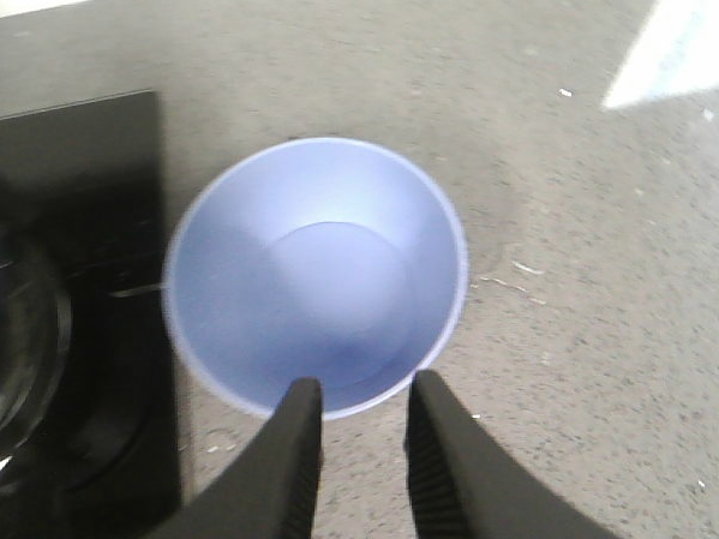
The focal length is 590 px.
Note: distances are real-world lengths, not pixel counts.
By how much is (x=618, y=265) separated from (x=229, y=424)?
249 millimetres

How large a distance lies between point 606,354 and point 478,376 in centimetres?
7.4

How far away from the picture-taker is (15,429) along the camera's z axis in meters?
0.336

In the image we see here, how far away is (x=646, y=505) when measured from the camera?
30.7cm

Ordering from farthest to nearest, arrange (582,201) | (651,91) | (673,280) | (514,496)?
(651,91) → (582,201) → (673,280) → (514,496)

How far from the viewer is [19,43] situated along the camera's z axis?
0.455 metres

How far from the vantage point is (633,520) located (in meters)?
0.305

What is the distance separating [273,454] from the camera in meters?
0.086

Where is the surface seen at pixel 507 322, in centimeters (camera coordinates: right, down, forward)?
(8.8, 3.1, 34.9)

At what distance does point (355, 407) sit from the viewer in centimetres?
28.6

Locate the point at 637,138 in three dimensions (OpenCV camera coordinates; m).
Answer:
(0.184, -0.087, 0.387)

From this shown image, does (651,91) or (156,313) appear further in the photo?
(651,91)

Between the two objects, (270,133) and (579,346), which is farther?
(270,133)

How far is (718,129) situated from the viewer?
15.15 inches

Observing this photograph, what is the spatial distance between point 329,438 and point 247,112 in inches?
9.10

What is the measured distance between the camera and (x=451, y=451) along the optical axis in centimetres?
8.9

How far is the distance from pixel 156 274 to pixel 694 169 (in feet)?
1.140

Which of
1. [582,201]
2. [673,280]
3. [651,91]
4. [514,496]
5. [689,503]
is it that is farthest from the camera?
[651,91]

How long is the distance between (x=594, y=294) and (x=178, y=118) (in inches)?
11.93

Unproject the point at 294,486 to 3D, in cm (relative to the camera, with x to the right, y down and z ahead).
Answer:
(-1.0, 3.2, 8.8)

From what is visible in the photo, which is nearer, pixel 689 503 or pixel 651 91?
pixel 689 503

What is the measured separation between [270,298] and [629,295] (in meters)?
0.214

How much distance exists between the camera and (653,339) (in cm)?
33.8
